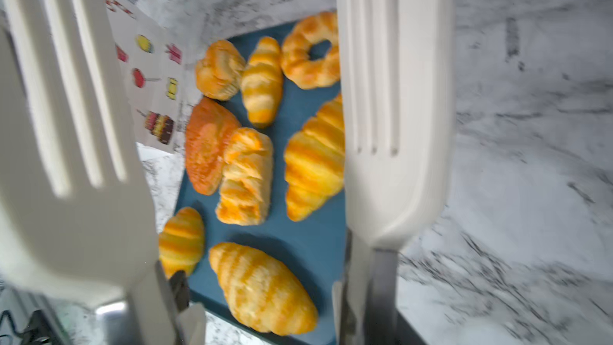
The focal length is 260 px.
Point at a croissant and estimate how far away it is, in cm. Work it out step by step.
Location: (271, 303)
Edge pixels: (230, 310), (289, 270)
Span in the image = sqrt((289 - 230)**2 + (310 - 270)**2) = 71 px
True span ~ 7.1 cm
Depth = focal length * true span / span in the image = 260 * 7.1 / 71 = 26.0 cm
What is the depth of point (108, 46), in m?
0.068
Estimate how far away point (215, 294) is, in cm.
33.5
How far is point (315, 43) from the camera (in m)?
0.352
